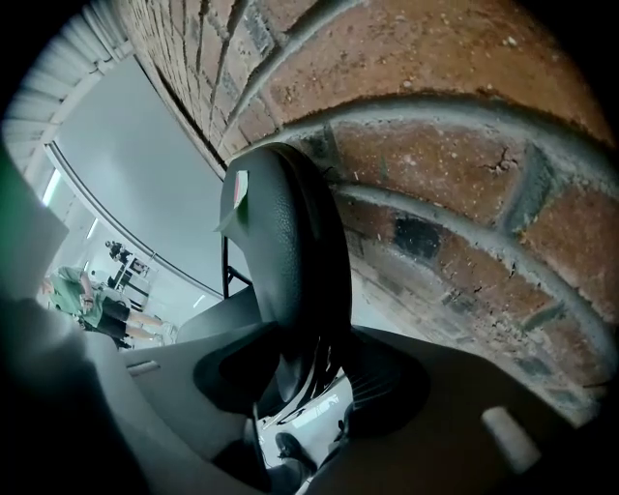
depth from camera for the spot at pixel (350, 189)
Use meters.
Around 0.120 meters
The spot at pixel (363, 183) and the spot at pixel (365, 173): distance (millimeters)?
Around 10 millimeters
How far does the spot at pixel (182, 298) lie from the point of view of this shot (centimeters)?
Around 144.8 centimeters
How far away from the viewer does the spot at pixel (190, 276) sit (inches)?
Around 26.6 inches
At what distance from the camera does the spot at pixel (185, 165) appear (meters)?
Around 0.456 meters
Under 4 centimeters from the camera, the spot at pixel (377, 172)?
Nope
